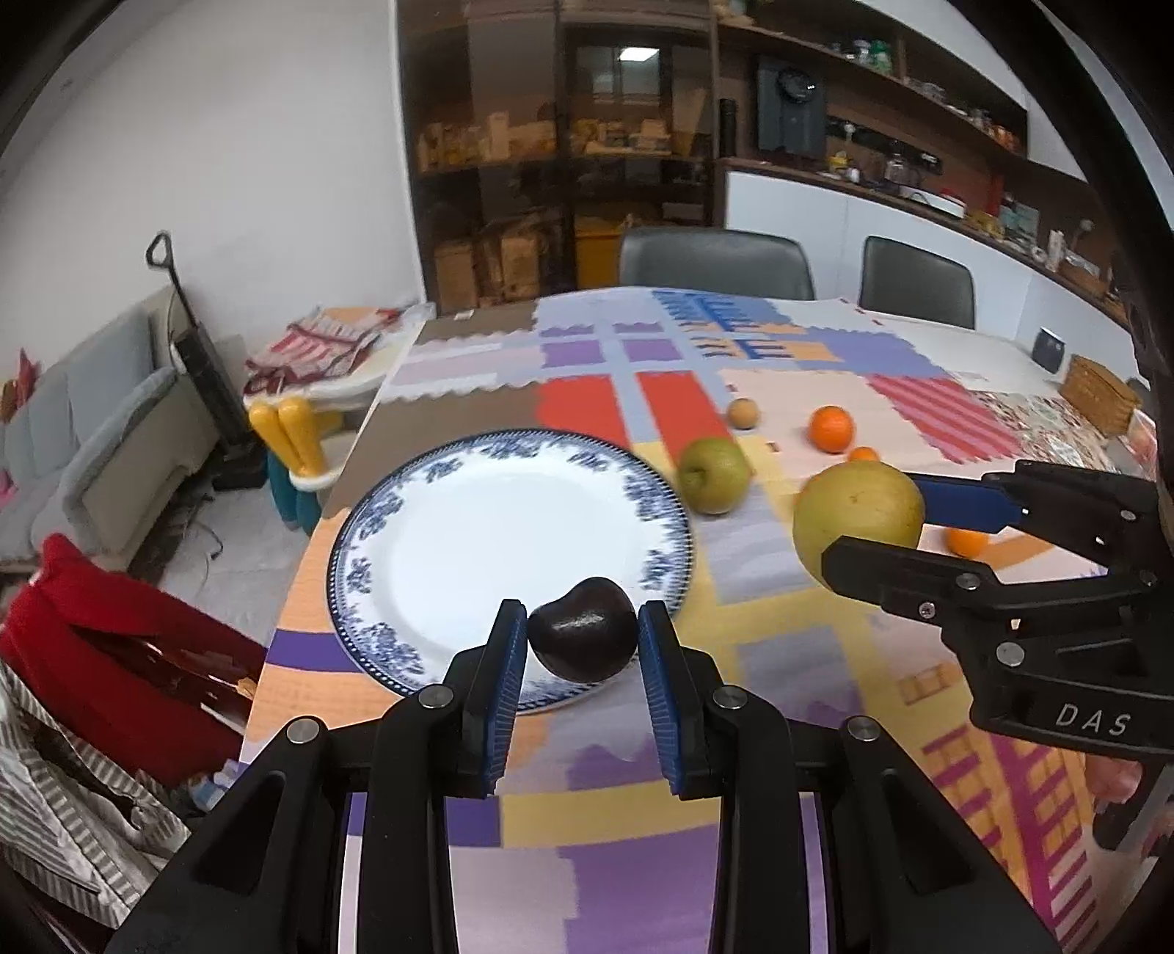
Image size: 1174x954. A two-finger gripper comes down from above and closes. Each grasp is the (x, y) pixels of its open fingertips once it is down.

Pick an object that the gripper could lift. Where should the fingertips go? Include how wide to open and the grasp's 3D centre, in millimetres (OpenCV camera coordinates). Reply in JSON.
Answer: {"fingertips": [[798, 422], [854, 461]], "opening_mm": 62, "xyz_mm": [199, -48, 329]}

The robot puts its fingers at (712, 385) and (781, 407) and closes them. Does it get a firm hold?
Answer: No

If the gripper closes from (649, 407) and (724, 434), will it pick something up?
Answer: No

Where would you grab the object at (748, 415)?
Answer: [[715, 428], [770, 418]]

